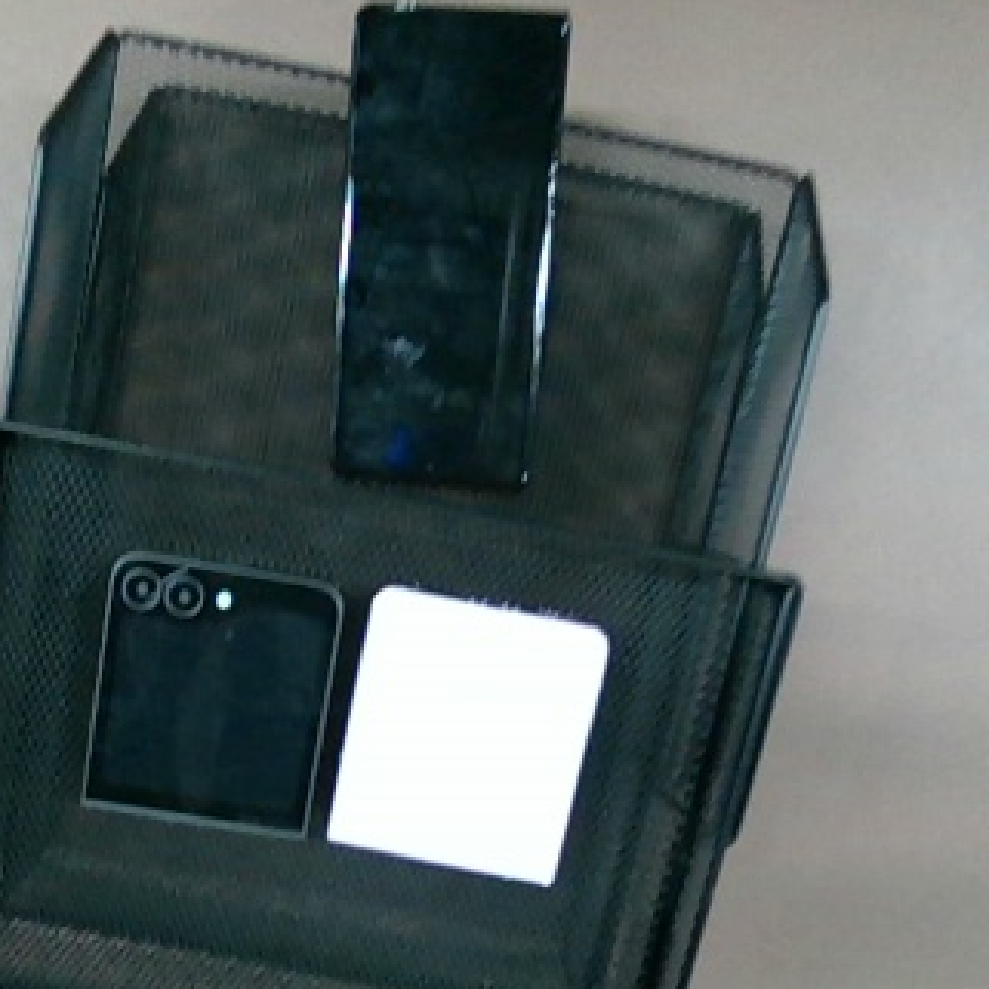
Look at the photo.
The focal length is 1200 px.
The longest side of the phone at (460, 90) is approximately 14.8 centimeters.
